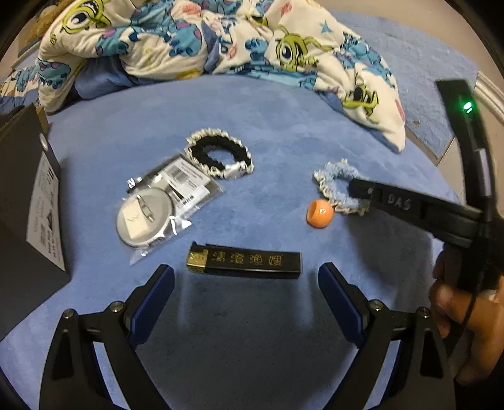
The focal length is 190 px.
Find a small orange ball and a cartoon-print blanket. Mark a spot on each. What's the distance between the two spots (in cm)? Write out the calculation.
Small orange ball: at (319, 215), depth ≈ 15.1 cm
Cartoon-print blanket: at (303, 61), depth ≈ 42.5 cm
Difference in the image plane ≈ 45.3 cm
Depth difference = 42.5 - 15.1 = 27.4 cm
Distance = sqrt(difference in the image plane^2 + depth difference^2) = sqrt(45.3^2 + 27.4^2) = 52.9 cm
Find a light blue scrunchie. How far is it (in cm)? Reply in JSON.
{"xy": [326, 177], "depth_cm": 18.2}
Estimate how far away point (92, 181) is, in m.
0.176
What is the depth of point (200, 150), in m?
0.193
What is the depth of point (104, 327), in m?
0.050
